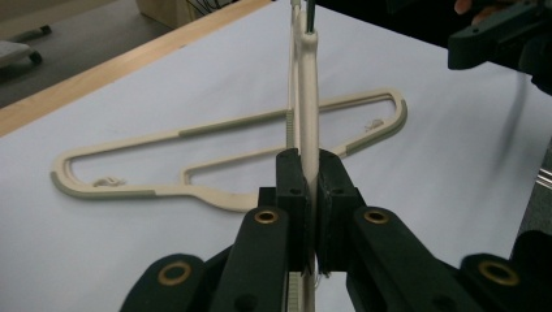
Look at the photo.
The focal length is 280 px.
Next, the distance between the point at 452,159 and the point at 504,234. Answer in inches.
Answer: 3.5 inches
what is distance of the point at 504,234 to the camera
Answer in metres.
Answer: 0.252 metres
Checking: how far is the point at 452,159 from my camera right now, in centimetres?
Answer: 30.8 centimetres
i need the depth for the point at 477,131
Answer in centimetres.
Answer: 33.4 centimetres
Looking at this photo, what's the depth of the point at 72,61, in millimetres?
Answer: 1521 millimetres
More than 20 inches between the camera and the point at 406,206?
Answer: no
